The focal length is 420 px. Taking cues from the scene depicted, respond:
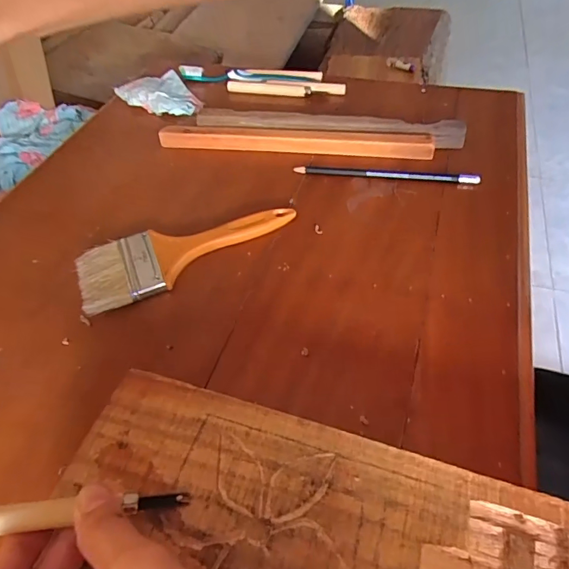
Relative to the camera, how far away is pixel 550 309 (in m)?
1.15

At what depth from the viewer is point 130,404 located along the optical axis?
0.24 metres

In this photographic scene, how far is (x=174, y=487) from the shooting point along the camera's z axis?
0.697ft

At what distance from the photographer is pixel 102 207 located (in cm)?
41.7

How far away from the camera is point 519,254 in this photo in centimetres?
34.3

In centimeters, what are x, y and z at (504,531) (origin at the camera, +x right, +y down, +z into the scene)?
(10.1, 11.3, 19.3)

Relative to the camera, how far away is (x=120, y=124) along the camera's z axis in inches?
20.54

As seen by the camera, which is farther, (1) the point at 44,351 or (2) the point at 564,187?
(2) the point at 564,187

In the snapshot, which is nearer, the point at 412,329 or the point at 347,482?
the point at 347,482

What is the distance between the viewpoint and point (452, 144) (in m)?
0.43

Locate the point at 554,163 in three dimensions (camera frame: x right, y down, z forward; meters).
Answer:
(0.951, -0.428, 1.483)

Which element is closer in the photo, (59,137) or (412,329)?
(412,329)

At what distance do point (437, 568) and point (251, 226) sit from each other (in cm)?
27.5

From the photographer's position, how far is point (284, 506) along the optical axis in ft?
0.67

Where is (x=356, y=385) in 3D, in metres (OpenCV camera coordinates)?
(0.049, 0.068, 0.283)

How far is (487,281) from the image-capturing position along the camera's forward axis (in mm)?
330

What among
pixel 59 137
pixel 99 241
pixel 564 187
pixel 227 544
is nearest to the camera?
pixel 227 544

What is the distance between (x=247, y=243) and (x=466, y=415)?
8.51 inches

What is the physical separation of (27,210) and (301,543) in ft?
1.32

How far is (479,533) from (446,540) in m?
0.02

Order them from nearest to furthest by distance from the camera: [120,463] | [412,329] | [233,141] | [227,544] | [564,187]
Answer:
[227,544] < [120,463] < [412,329] < [233,141] < [564,187]

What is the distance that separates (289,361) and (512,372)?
150mm

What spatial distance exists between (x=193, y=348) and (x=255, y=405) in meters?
0.09
